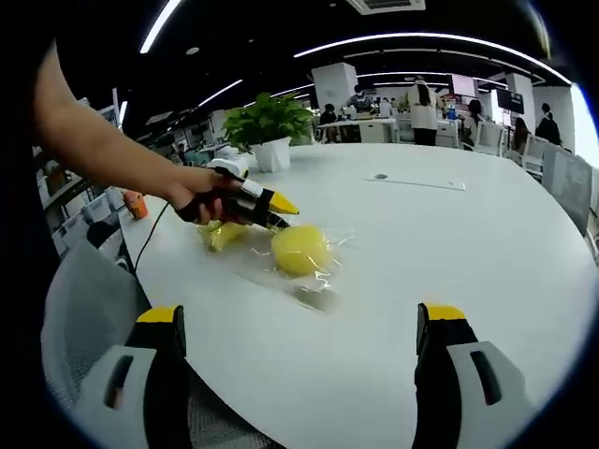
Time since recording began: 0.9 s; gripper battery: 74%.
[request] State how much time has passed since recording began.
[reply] It has been 0.9 s since recording began.
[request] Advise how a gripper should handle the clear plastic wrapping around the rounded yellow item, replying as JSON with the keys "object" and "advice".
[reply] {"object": "clear plastic wrapping", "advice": "Pinch a loose edge gently and lift slowly so the thin film doesn't tear or slip."}
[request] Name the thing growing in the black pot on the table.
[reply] The pot is actually white, and a leafy green plant is growing in it.
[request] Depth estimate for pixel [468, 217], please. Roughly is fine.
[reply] 29 cm
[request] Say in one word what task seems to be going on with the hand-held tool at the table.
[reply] Grasping
